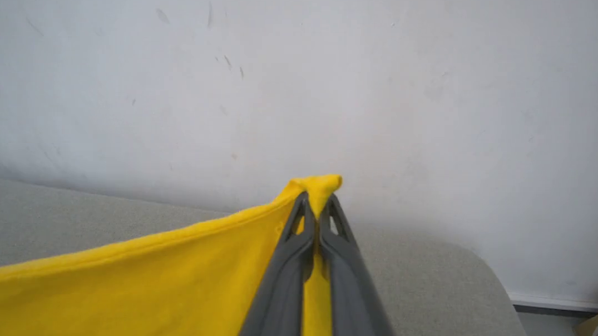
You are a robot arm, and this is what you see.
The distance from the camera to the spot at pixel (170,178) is 0.546 m.
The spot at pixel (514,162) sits 0.399 m from the camera.
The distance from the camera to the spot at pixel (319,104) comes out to 0.390 m.
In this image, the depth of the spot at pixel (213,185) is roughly 0.540 m.
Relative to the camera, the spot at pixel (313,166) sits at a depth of 0.468 m.
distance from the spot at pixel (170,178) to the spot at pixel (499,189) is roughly 0.598 m
